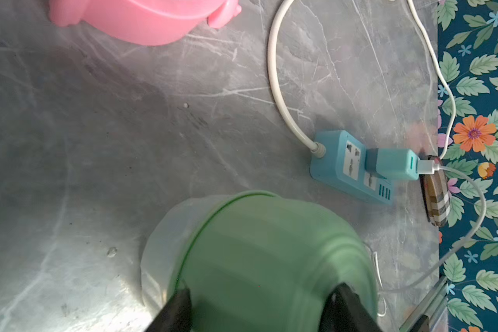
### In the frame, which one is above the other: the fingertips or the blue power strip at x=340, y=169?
the blue power strip at x=340, y=169

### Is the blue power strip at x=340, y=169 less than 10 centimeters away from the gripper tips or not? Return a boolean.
false

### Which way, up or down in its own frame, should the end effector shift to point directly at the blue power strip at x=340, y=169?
down

